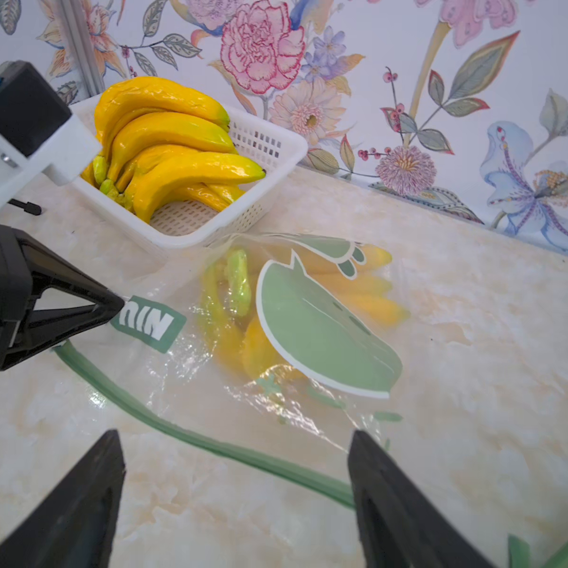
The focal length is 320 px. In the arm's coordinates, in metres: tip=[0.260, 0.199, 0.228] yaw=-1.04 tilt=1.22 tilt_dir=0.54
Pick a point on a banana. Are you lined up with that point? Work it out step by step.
Banana: pixel (154, 128)
Where the gripper would land if it went straight down: (242, 542)
Error right in the image: about -0.127 m
Error up in the image: about 0.411 m
Image right, in the arm's axes = (cos(yaw), sin(yaw)) = (cos(-1.04), sin(-1.04)) = (0.506, -0.862)
Image up, in the arm's axes = (-sin(yaw), cos(yaw)) = (0.862, 0.506)
Move = error right * image right + error up * image up = -0.127 * (0.506, -0.862) + 0.411 * (0.862, 0.506) = (0.290, 0.317) m
Target = tip + move = (0.260, 0.199) + (0.290, 0.317) = (0.550, 0.516) m
Length of the move = sqrt(0.290^2 + 0.317^2) = 0.430 m
Lined up (within 0.02 m)? 0.430 >= 0.02, so no
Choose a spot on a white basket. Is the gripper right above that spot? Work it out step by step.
White basket: pixel (185, 223)
Where the gripper would land if it went straight down: (242, 542)
Error right in the image: about -0.087 m
Error up in the image: about 0.344 m
Image right, in the arm's axes = (cos(yaw), sin(yaw)) = (cos(-1.04), sin(-1.04)) = (0.506, -0.862)
Image up, in the arm's axes = (-sin(yaw), cos(yaw)) = (0.862, 0.506)
Move = error right * image right + error up * image up = -0.087 * (0.506, -0.862) + 0.344 * (0.862, 0.506) = (0.253, 0.249) m
Target = tip + move = (0.260, 0.199) + (0.253, 0.249) = (0.513, 0.448) m
Length of the move = sqrt(0.253^2 + 0.249^2) = 0.355 m
Lined up (within 0.02 m)? 0.355 >= 0.02, so no
